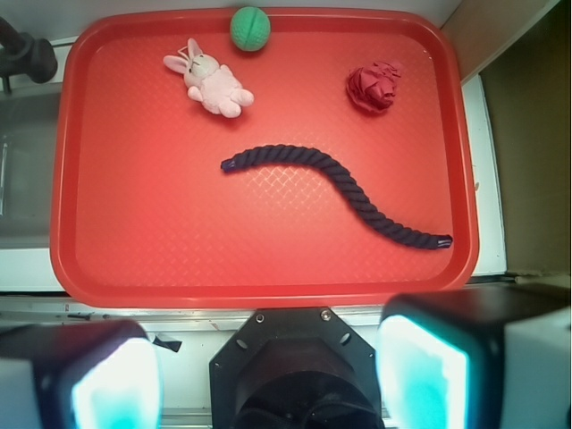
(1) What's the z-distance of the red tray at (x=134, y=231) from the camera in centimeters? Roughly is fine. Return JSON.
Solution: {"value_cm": 28}
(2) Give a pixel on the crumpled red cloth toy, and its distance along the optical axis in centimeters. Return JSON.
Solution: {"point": [374, 87], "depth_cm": 26}
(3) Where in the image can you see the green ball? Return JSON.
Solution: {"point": [250, 28]}
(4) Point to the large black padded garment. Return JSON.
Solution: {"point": null}
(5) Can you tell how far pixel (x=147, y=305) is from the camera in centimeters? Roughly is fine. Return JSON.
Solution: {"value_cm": 27}
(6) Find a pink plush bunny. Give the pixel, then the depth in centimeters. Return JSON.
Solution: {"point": [213, 83], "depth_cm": 26}
